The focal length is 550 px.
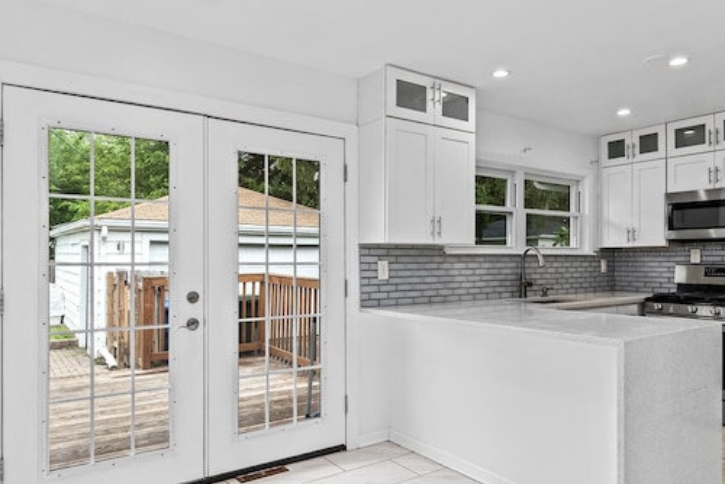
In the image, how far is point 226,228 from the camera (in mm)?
3123

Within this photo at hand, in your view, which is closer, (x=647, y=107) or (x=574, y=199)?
(x=647, y=107)

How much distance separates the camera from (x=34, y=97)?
2.63 metres

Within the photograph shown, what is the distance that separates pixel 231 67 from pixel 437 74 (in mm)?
1280

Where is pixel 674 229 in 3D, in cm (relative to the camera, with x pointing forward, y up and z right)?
(455, 11, 267)

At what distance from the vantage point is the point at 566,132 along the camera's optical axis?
16.0ft

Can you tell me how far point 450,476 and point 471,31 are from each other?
8.00 feet

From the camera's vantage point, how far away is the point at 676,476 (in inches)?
91.8

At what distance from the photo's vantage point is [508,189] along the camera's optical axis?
4.67 metres

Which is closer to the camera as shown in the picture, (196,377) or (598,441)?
(598,441)

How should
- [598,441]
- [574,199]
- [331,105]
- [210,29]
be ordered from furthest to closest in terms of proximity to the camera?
1. [574,199]
2. [331,105]
3. [210,29]
4. [598,441]

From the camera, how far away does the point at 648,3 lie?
247cm

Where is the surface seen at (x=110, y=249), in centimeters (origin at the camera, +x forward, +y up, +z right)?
(280, -4, -123)

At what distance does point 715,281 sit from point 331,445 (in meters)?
3.49

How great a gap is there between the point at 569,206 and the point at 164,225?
3.73 metres

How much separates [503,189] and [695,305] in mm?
1744

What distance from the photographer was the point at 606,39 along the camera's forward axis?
2899 mm

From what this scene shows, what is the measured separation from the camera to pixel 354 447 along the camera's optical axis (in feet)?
11.7

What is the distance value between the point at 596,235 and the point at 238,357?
3.59 meters

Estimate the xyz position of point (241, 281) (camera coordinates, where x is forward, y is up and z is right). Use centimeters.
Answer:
(318, -23, -68)

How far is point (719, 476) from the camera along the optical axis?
254 centimetres

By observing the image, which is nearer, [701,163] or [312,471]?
[312,471]

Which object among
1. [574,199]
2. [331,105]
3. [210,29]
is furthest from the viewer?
[574,199]
